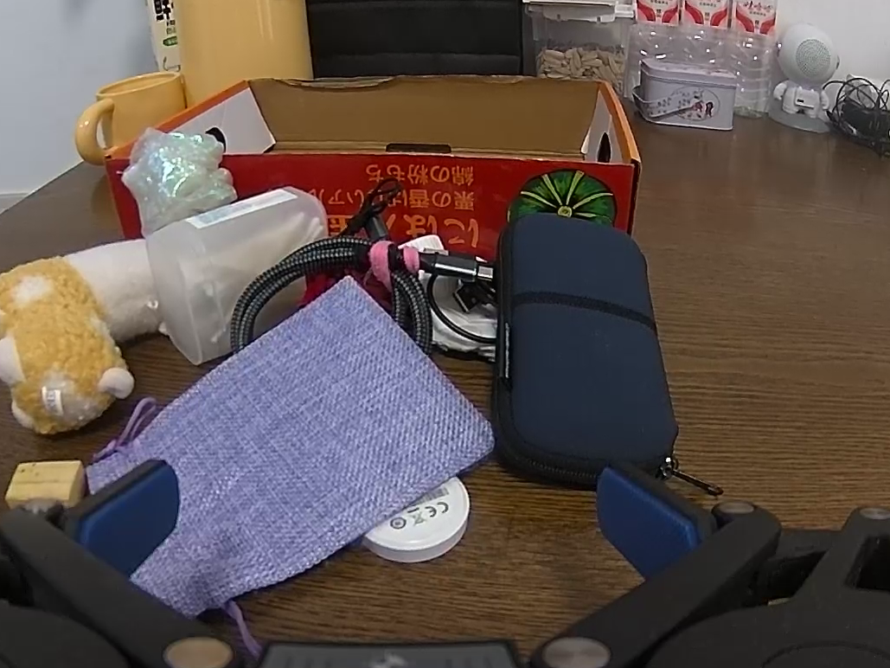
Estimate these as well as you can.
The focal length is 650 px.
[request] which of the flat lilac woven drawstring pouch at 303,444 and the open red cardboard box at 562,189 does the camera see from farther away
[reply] The open red cardboard box.
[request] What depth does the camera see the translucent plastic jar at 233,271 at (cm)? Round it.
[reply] Approximately 29 cm.
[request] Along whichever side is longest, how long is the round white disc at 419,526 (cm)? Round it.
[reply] Approximately 4 cm.
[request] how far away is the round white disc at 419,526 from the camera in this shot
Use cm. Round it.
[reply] Approximately 21 cm.
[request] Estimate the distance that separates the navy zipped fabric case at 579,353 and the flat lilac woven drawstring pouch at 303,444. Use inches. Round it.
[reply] Approximately 4 in.
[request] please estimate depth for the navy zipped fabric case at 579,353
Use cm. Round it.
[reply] Approximately 24 cm.
